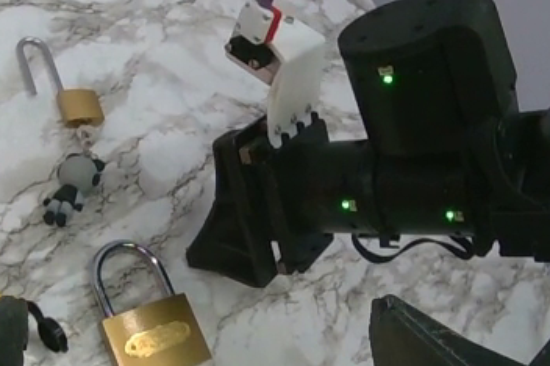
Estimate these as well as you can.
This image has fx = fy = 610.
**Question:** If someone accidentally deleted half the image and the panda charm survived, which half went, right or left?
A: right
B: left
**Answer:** A

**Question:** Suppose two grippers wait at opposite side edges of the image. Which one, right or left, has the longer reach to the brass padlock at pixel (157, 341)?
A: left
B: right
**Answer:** B

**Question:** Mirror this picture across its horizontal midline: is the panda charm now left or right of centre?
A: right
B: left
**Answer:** B

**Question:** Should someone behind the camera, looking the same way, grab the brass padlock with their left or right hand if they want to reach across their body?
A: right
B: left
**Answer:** A

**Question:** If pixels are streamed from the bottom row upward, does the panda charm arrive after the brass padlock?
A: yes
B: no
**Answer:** A

